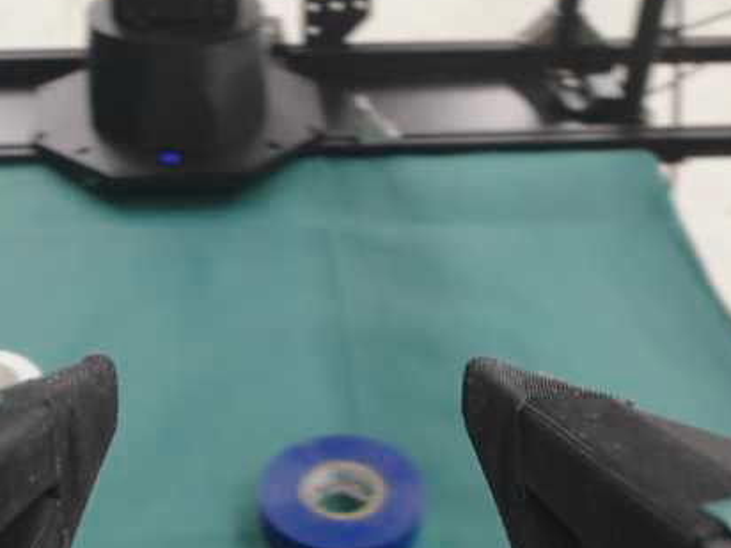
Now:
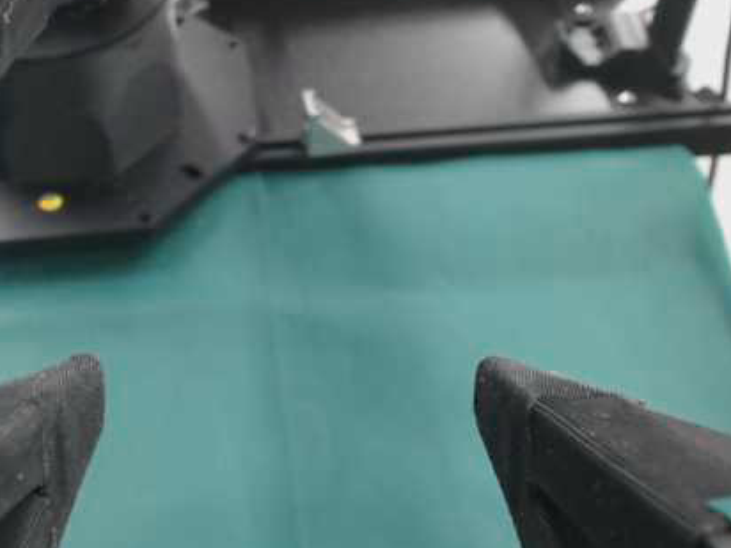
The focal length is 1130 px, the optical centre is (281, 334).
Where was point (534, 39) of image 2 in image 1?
[535, 98]
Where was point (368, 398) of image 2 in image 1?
[403, 278]
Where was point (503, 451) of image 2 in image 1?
on the gripper
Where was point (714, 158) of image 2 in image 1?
[672, 164]
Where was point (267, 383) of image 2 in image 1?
[327, 268]
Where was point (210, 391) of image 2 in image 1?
[285, 271]
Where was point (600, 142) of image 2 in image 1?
[583, 148]
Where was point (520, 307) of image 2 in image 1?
[520, 235]
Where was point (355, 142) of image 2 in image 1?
[397, 137]
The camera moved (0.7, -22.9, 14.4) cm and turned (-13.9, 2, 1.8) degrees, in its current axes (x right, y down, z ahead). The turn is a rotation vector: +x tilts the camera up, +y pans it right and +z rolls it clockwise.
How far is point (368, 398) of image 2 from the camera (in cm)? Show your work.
In image 1: (403, 278)
Lens distortion: small
With the camera's turn undone = (403, 278) rotated by (13.9, -2, -1.8) degrees = (361, -9)
Parallax in y = -9 - 398 = -407 px
Pixels from centre = -9 - 334 = -343 px
Depth = (focal length * move down - pixels from centre * move ahead) / parallax = (1130 * (-22.9) - (-343) * 14.4) / (-407) = (-25877 - (-4939.2)) / (-407) = -20937.8 / (-407) = 51.4 cm
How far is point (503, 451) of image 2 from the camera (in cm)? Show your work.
In image 1: it moves with the camera, so can't triangulate
Depth: about 15.6 cm
